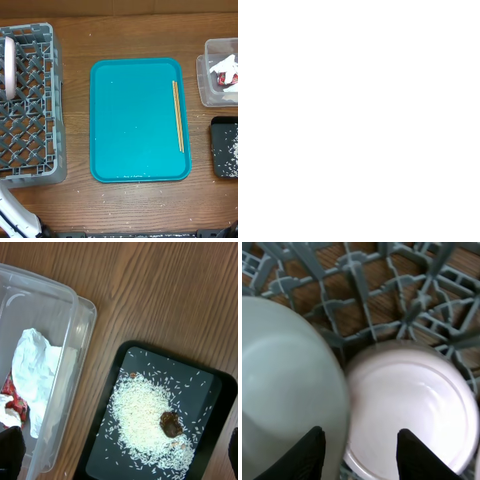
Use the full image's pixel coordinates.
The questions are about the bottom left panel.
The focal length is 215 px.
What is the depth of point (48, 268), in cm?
37.5
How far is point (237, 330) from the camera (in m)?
0.345
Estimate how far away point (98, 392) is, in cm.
38.0
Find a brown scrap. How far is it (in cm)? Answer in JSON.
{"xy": [170, 425], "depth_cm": 36.1}
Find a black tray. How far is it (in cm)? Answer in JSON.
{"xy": [217, 391], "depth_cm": 35.4}
